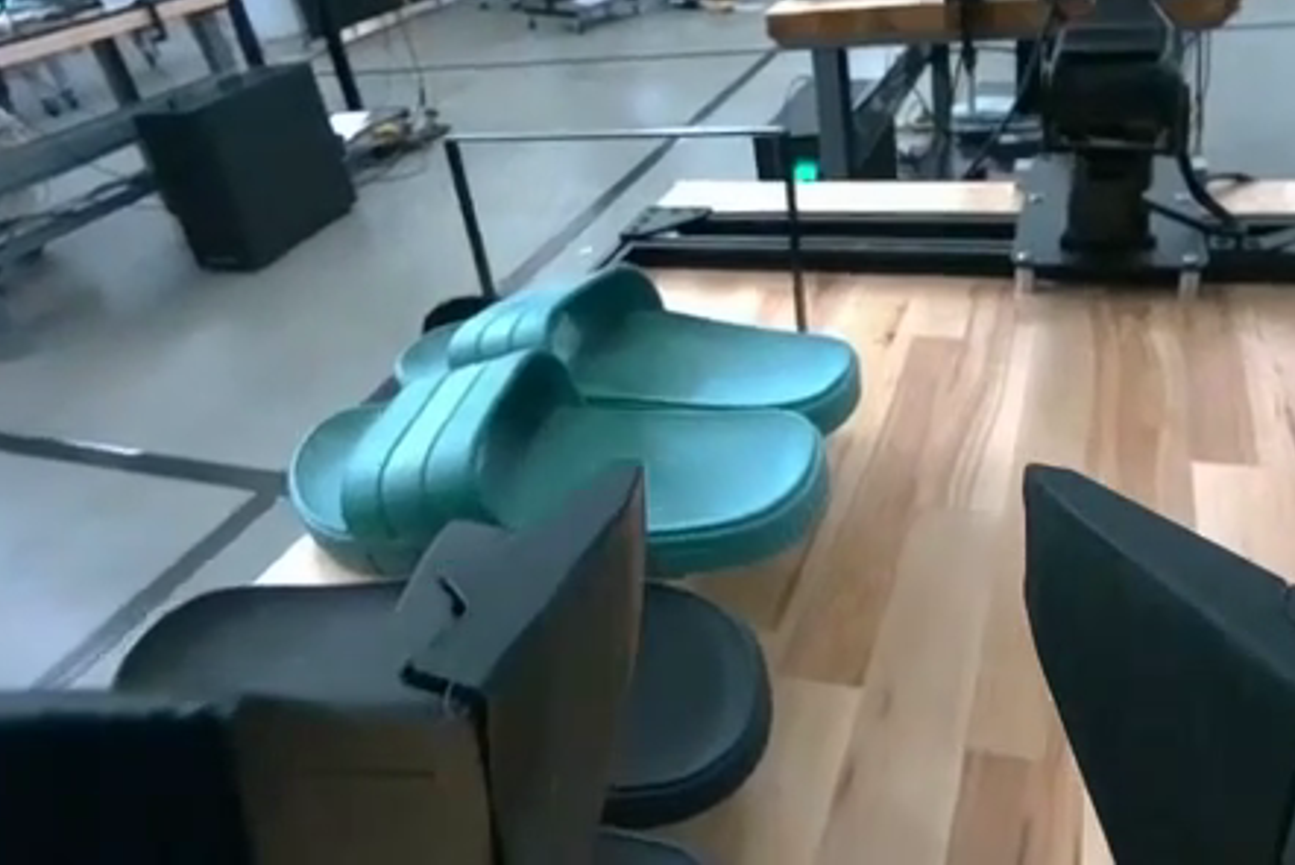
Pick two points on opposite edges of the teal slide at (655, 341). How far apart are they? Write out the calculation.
True span ≈ 21.7 cm
Edges: (467, 320), (857, 365)
Span in the image = √((857 − 467)² + (365 − 320)²) = 393 px
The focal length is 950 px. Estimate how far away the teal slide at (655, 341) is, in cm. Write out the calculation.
Depth = focal length × true span ÷ span in the image = 950 × 21.7 ÷ 393 = 52.5 cm
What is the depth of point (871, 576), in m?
0.464
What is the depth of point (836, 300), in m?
0.718
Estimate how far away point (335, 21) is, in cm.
442.1
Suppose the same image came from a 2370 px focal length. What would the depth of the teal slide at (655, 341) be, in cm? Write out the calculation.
Depth = focal length × true span ÷ span in the image = 2370 × 21.7 ÷ 393 = 130.9 cm
